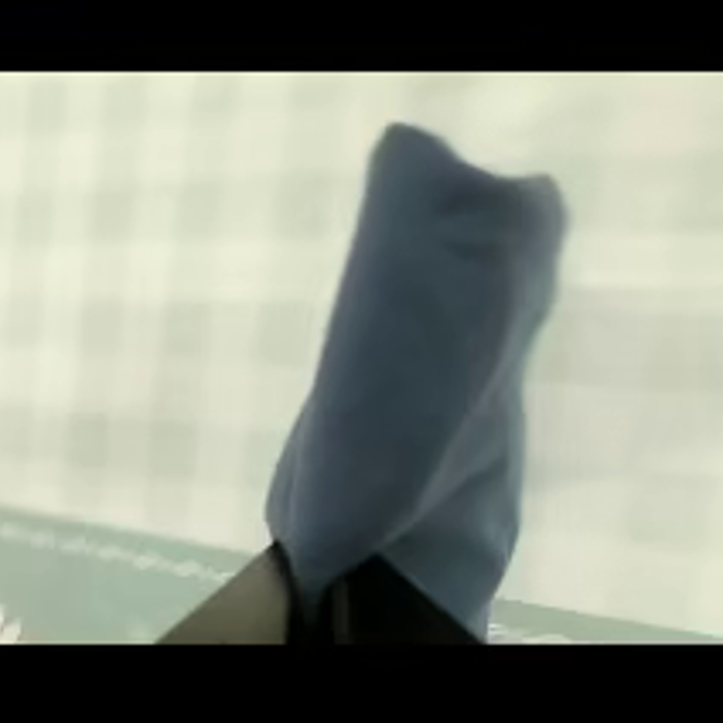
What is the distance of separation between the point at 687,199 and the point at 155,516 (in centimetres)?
37.8

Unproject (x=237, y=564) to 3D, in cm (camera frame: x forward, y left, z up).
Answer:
(50.0, 8.1, -13.2)

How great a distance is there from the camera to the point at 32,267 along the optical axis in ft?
1.911

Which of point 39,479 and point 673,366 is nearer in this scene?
point 673,366

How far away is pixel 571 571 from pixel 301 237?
0.812ft

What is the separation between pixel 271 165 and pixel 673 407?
0.272 meters

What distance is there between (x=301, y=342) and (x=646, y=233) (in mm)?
202

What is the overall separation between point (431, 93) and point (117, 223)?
0.774 ft

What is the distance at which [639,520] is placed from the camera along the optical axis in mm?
404

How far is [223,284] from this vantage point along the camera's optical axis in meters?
0.508

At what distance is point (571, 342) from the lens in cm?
42.0

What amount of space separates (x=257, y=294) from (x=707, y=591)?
0.301m

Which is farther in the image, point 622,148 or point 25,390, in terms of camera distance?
point 25,390

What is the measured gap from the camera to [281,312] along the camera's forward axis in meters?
0.490

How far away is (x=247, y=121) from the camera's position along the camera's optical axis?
49.6 cm

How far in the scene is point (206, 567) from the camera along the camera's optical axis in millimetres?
511

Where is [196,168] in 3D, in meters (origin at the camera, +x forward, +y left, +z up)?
(0.514, 0.109, 0.127)

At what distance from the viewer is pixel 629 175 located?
407 mm

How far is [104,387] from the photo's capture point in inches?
21.72

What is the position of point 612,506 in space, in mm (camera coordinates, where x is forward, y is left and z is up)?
(410, -129, -75)
